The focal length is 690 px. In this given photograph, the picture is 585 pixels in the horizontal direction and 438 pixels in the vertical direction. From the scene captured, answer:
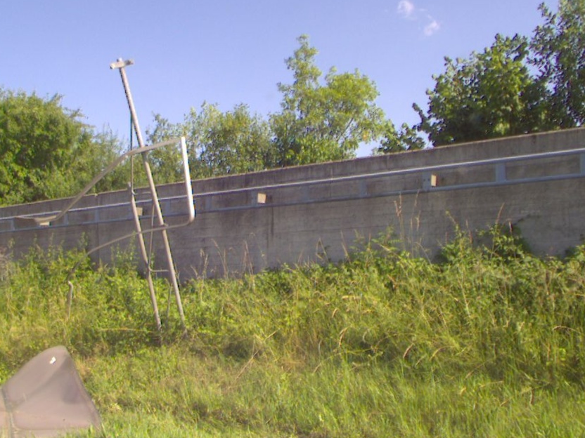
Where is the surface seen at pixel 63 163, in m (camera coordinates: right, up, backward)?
(-5.59, 1.33, -16.40)

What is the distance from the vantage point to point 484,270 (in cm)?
753

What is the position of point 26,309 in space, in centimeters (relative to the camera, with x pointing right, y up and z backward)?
(-446, -145, -1105)

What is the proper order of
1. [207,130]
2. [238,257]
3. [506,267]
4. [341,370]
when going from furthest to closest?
[207,130] → [238,257] → [506,267] → [341,370]

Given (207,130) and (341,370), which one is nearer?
(341,370)

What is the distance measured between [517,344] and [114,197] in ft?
24.2

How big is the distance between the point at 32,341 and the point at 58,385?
7.50 ft

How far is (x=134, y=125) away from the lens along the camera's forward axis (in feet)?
27.5

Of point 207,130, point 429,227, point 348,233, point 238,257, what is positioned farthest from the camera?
point 207,130

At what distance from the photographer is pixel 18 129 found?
15419 millimetres

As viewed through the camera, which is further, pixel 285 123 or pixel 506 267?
pixel 285 123

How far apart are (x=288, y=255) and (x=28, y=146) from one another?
30.4ft

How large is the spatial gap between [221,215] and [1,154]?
8.10 m

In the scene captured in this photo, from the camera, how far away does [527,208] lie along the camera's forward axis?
8.09 m

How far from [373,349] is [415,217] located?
6.50 ft

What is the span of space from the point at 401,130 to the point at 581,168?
3.20 m

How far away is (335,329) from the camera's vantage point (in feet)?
26.0

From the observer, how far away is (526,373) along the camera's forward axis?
6.57 m

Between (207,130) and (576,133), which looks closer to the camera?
(576,133)

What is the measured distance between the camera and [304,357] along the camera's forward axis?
785cm

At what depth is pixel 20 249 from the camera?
43.5 feet

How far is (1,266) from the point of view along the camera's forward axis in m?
12.1

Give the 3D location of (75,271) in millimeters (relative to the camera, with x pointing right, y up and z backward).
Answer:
(-3146, -720, -9674)
